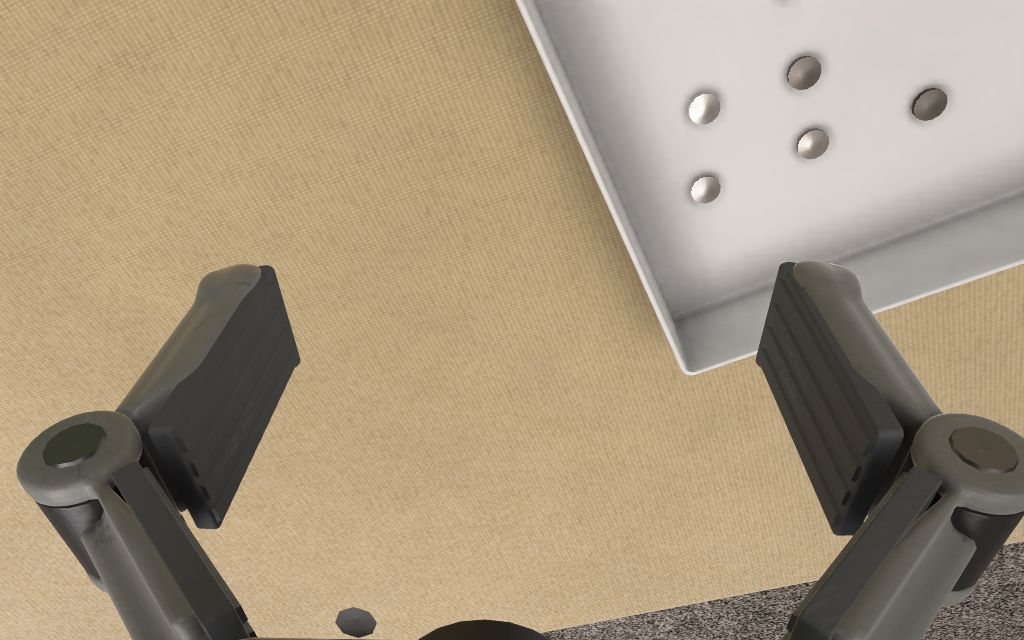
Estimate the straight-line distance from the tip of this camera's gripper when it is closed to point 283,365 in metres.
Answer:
0.050

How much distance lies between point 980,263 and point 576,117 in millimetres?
278

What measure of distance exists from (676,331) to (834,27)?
0.224m

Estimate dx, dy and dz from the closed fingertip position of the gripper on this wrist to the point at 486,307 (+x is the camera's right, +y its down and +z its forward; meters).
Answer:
(-0.023, -0.008, 0.393)

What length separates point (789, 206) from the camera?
0.470 meters

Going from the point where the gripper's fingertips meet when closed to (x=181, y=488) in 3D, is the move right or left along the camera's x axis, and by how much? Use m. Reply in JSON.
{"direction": "left", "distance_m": 0.054}

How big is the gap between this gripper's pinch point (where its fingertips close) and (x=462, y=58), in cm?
33.2

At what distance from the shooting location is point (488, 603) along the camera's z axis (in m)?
0.755

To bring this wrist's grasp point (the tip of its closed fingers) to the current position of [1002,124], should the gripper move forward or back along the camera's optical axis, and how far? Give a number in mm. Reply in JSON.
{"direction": "forward", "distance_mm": 298}

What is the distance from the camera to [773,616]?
198.1cm

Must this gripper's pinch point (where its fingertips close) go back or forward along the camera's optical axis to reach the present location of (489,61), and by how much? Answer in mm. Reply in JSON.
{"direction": "forward", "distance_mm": 288}

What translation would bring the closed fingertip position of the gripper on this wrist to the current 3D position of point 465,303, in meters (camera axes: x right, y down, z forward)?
(-0.039, -0.011, 0.392)

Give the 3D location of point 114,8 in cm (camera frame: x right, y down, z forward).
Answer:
(-24.5, -19.2, 41.3)

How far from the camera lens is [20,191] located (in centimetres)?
48.4

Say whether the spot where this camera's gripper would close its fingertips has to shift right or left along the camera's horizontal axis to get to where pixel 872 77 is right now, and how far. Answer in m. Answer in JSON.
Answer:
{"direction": "right", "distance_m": 0.223}

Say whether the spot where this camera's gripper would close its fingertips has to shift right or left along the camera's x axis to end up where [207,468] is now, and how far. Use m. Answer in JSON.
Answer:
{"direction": "left", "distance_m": 0.051}

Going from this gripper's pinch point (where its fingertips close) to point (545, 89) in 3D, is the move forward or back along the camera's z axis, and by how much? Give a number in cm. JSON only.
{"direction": "forward", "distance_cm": 29.6}

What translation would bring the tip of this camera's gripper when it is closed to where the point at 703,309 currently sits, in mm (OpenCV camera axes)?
(145, -6, 382)

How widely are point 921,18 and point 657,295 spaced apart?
0.226 m

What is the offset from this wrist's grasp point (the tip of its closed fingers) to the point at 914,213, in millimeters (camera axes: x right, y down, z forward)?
(280, -73, 334)
